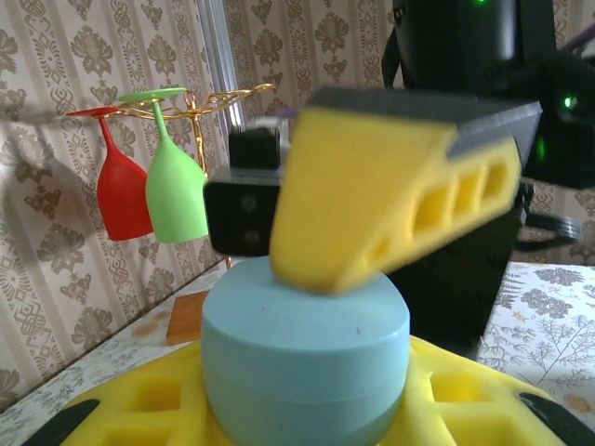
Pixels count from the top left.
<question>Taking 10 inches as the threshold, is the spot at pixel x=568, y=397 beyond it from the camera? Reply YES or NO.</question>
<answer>YES.</answer>
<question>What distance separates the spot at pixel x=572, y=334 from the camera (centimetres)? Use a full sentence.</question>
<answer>Looking through the camera, the spot at pixel x=572, y=334 is about 43.3 centimetres away.</answer>
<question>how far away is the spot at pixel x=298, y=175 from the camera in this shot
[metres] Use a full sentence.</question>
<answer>The spot at pixel x=298, y=175 has a depth from the camera of 0.073 metres.</answer>
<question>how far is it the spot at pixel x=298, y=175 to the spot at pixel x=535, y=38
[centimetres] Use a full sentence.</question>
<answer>In the real scene, the spot at pixel x=298, y=175 and the spot at pixel x=535, y=38 are separated by 17.2 centimetres, point to point.</answer>
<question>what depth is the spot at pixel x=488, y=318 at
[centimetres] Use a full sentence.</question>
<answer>The camera is separated from the spot at pixel x=488, y=318 by 13.2 centimetres.</answer>
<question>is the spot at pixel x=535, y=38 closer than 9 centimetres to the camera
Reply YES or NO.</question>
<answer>NO.</answer>
